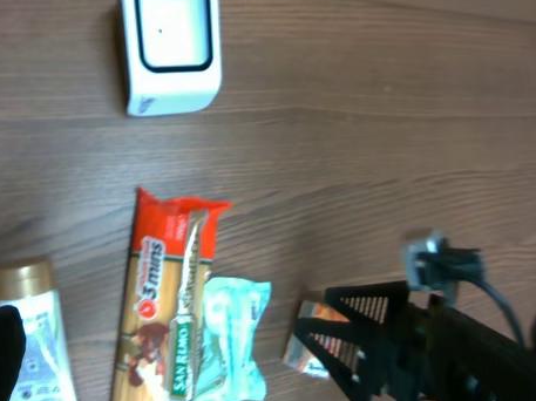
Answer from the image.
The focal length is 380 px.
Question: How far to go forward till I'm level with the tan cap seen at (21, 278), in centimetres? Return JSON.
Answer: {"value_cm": 17.8}

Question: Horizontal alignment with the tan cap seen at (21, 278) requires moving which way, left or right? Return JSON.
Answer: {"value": "left"}

